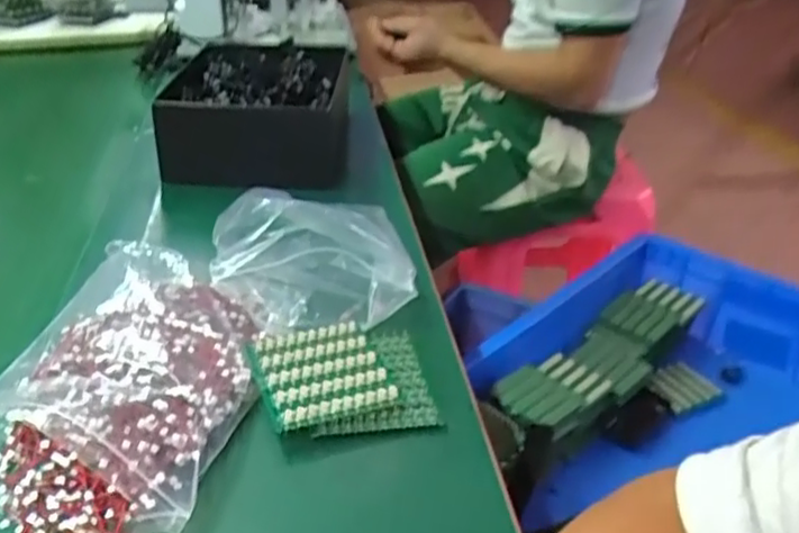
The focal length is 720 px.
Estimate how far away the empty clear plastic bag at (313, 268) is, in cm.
51.2
